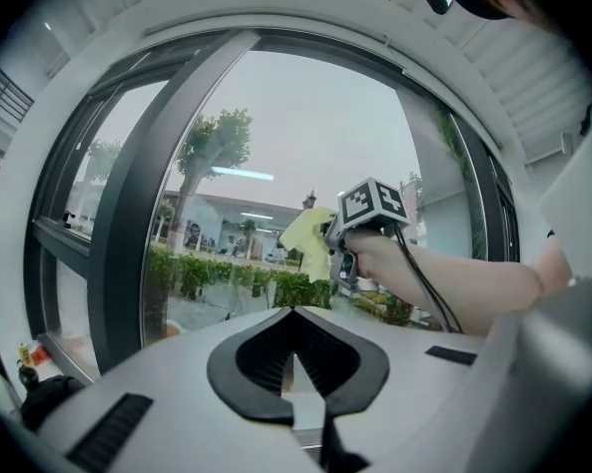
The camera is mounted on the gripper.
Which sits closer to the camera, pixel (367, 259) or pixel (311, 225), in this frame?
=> Pixel (367, 259).
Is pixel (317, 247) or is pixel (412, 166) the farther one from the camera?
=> Pixel (412, 166).
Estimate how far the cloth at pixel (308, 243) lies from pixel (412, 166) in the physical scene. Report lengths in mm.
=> 4394 mm.
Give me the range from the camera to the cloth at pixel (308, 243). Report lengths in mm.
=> 352 mm.
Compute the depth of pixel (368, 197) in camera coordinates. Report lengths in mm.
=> 200 mm.
